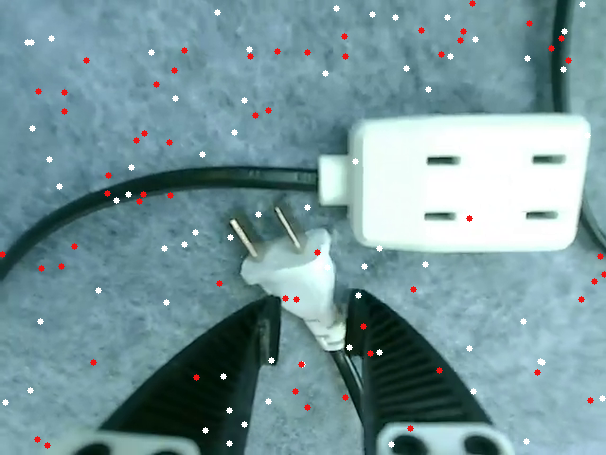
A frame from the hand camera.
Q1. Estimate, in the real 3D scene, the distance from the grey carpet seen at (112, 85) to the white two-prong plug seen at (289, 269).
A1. 6.1 cm

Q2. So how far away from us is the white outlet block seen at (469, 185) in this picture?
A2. 8.9 cm

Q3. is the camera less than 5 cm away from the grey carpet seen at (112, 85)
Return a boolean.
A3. False

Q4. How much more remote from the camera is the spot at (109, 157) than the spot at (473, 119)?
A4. 2.2 cm

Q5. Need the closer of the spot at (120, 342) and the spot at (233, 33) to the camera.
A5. The spot at (233, 33)

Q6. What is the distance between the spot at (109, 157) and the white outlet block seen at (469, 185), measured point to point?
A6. 8.6 cm

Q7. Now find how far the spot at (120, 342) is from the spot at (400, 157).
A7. 10.3 cm

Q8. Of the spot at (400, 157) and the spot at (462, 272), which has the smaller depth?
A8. The spot at (400, 157)

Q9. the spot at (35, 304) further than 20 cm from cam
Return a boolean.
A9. False

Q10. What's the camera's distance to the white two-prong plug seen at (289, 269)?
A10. 11.3 cm

